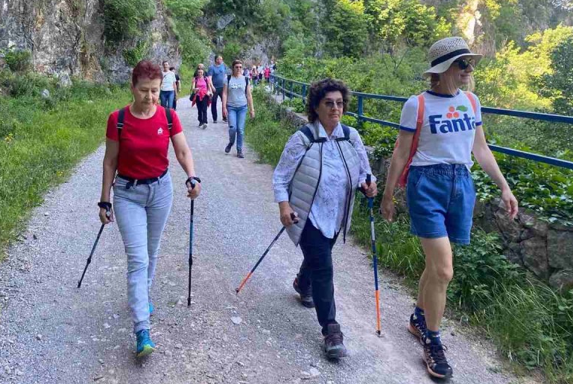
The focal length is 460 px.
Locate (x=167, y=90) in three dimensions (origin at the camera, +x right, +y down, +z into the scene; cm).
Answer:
(-352, -300, 1367)

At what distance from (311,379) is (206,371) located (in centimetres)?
69

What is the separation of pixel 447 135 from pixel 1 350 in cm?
328

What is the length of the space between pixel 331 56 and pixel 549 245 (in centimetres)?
4664

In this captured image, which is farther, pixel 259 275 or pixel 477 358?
pixel 259 275

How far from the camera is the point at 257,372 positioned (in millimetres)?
3055

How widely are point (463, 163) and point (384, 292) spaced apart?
1.80 meters

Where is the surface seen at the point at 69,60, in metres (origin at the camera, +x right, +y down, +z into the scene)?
(-7.76, -4.70, 16.52)

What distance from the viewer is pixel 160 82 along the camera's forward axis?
126 inches

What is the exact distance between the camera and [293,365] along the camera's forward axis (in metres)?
3.15

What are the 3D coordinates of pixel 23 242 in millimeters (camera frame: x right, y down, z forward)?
(-2842, 543, 4987)

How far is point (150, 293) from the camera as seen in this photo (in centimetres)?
405

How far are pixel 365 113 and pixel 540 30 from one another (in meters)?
65.2

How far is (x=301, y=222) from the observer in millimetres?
3161

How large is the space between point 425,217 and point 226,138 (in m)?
9.62

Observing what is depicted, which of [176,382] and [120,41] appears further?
[120,41]

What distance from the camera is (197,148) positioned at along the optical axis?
10.7 meters

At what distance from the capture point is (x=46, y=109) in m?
12.4

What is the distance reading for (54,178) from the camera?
23.9 ft

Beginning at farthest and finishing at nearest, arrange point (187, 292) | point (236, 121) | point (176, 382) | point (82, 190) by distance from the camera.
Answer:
1. point (236, 121)
2. point (82, 190)
3. point (187, 292)
4. point (176, 382)

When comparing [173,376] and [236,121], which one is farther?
[236,121]

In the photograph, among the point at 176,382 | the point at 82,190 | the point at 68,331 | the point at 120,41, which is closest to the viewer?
the point at 176,382

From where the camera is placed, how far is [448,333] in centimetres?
369
